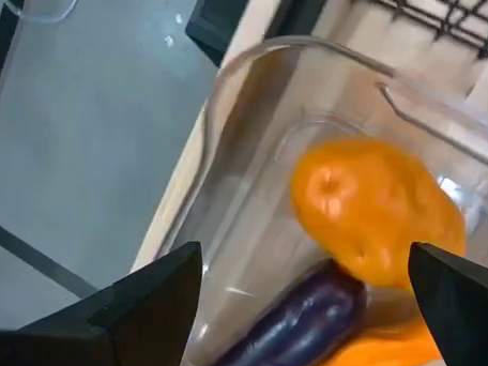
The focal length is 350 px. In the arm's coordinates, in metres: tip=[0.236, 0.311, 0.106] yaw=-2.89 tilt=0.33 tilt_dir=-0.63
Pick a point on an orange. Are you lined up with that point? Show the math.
Orange: at (375, 209)
Spot straight below the gripper: (323, 225)
Gap right in the image ≈ 0.023 m
Gap up in the image ≈ 0.009 m
Image right, in the arm's axes = (cos(yaw), sin(yaw)) = (cos(-2.89), sin(-2.89)) = (-0.969, -0.249)
Image up, in the arm's axes = (-sin(yaw), cos(yaw)) = (0.249, -0.969)
Move = gap right · image right + gap up · image up = 0.023 · (-0.969, -0.249) + 0.009 · (0.249, -0.969) = (-0.020, -0.014) m
New position = tip + move = (0.236, 0.311) + (-0.020, -0.014) = (0.216, 0.297) m
Distance to move = √((-0.020)² + (-0.014)²) = 0.024 m
Lined up (within 0.02 m)? 0.024 ≥ 0.02, so no
